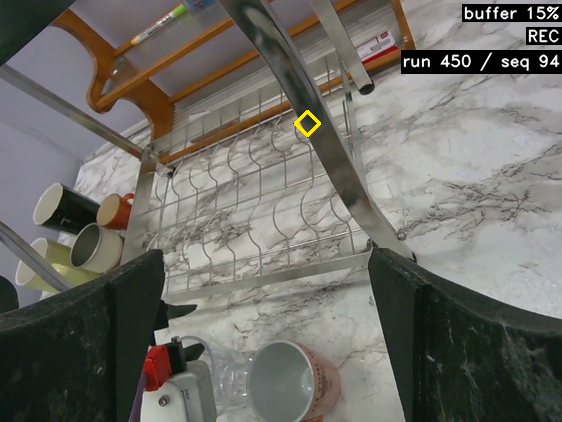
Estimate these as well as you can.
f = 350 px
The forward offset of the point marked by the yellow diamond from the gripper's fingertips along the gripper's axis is 11.0cm.
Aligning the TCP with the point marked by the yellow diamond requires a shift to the right.
